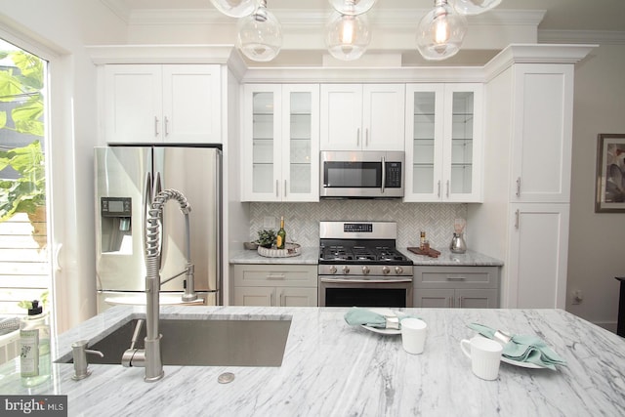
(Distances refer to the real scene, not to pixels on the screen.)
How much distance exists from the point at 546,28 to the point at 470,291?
8.48 ft

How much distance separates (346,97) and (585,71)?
2392 millimetres

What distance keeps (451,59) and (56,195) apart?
138 inches

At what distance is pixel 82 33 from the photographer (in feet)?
7.31

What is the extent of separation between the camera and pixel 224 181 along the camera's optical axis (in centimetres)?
233

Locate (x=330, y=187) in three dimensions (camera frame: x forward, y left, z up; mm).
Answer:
(2674, -159, 181)

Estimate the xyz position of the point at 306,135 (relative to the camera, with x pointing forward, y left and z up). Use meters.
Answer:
(2.73, 0.06, 0.66)

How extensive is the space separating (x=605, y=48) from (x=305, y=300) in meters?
3.72

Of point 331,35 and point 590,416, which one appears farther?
point 331,35

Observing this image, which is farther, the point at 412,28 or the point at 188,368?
the point at 412,28

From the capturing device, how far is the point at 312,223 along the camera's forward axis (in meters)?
3.05

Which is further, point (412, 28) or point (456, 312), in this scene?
point (412, 28)

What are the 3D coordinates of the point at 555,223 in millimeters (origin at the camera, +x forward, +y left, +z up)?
(2307, -1843, -111)

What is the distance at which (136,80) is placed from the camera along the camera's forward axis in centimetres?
234

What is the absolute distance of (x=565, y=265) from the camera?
233cm

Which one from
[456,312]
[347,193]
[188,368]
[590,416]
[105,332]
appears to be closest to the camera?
[590,416]

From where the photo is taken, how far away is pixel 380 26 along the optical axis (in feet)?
8.93

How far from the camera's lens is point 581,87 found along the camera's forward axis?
2.94m

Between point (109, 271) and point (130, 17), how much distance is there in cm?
228

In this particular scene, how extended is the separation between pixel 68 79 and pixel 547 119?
3.49 m

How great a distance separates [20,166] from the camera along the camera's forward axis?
1876mm

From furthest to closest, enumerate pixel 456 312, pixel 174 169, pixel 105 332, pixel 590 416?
1. pixel 174 169
2. pixel 456 312
3. pixel 105 332
4. pixel 590 416

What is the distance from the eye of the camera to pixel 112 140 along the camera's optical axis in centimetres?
237
